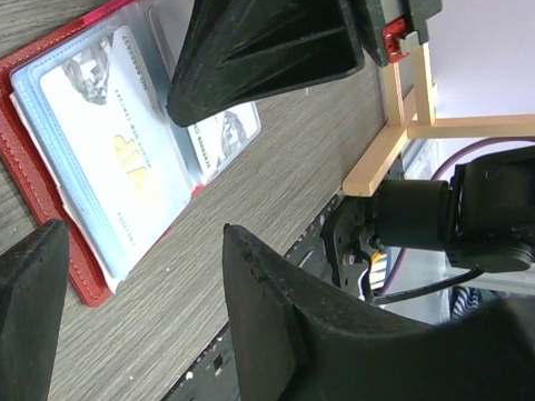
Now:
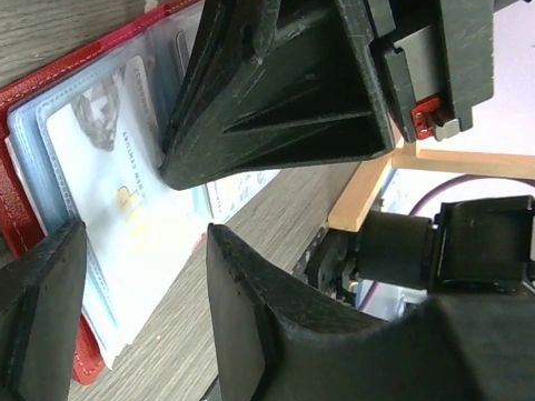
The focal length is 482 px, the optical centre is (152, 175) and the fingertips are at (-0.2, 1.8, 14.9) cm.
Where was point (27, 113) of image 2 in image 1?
[24, 74]
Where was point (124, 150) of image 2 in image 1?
[117, 105]
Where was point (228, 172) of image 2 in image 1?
[226, 105]
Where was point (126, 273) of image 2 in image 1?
[127, 209]
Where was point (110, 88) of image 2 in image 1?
[99, 53]
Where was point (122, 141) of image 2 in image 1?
[115, 97]
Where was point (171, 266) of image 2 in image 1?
[171, 200]
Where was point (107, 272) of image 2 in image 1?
[107, 210]
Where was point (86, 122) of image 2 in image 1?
[77, 81]
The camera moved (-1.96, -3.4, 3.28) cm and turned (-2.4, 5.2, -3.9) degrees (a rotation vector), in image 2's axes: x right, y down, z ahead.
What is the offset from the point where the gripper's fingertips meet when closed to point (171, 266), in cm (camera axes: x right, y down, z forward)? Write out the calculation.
Match in image 1: (171, 200)
Lens distortion: small
Corrected for the turn = (171, 200) rotated by (2.4, -5.2, 3.9) degrees = (126, 180)
Shift in y = 180 − 266 = -86 px
Pixels from centre = 180 − 175 = 5 px
Depth = (focal length × move down − pixels from centre × move ahead) / shift = (482 × (-3.4) − 5 × 3.28) / (-86) = (-1638.8 − 16.4) / (-86) = -1655.2 / (-86) = 19.2 cm
Right of the camera = (x − centre x) × depth / focal length = (171 − 152) × 19.2 / 482 = 0.8 cm
Down from the camera = (y − centre y) × depth / focal length = (266 − 175) × 19.2 / 482 = 3.6 cm
Offset = (right, down, depth) − fingertips = (0.8, 3.6, 19.2) − (-0.2, 1.8, 14.9) = (1.0, 1.8, 4.3) cm
If I closed now, would that point be between the fingertips? no
